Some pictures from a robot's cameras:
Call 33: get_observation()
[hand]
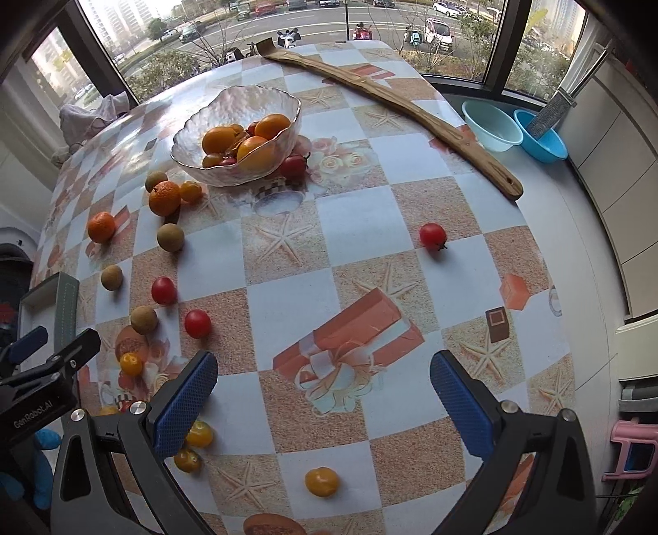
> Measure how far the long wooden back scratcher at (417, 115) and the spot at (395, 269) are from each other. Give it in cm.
17.9
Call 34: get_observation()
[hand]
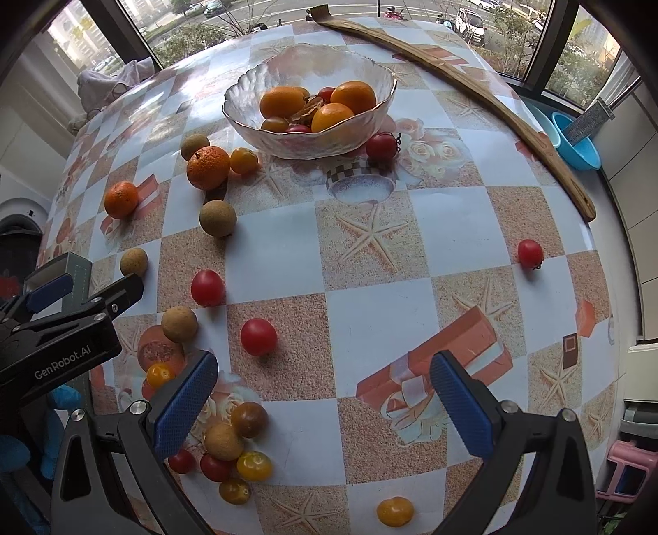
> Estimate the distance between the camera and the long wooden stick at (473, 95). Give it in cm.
16.9
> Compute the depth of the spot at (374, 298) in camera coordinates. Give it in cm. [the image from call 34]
14.8
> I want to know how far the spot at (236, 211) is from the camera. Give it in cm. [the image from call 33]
21.0
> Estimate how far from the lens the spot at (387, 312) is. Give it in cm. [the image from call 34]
14.5
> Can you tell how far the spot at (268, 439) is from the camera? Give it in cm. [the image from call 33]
15.1
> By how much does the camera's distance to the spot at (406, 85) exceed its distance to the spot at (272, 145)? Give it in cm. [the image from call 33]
7.6
